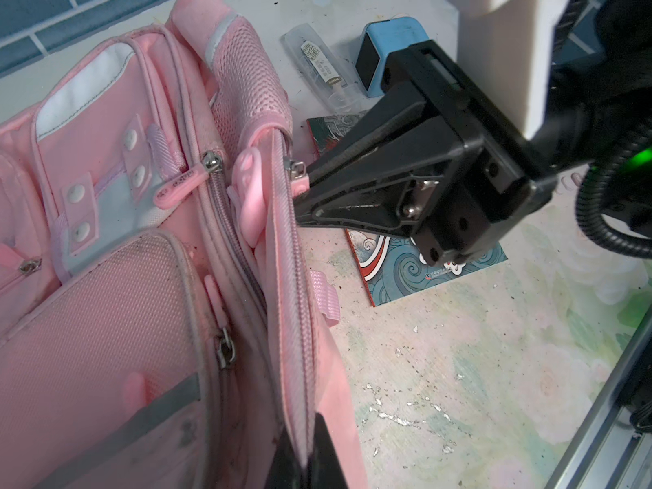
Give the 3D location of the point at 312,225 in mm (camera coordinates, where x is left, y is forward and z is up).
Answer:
(8, 148, 9)

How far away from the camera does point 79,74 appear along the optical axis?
7.85 inches

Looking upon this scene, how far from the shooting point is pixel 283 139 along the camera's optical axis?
0.382 ft

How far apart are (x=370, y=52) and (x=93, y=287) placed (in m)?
0.378

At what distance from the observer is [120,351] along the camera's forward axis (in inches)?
5.15

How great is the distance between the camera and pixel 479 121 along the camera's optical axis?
0.433 ft

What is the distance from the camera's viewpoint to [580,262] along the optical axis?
37.1 centimetres

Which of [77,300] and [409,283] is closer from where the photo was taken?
[77,300]

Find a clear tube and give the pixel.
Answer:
(319, 63)

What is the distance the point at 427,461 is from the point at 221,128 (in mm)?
318

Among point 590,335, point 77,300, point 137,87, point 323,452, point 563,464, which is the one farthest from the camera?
point 590,335

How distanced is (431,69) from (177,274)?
0.506 feet

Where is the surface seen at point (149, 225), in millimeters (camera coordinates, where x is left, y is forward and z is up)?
(100, 147, 10)

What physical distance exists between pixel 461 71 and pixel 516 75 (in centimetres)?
2.9

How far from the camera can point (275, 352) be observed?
0.081 metres

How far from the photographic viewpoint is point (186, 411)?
4.59 inches

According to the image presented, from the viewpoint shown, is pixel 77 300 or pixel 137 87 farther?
pixel 137 87

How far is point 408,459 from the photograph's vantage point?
0.842 feet
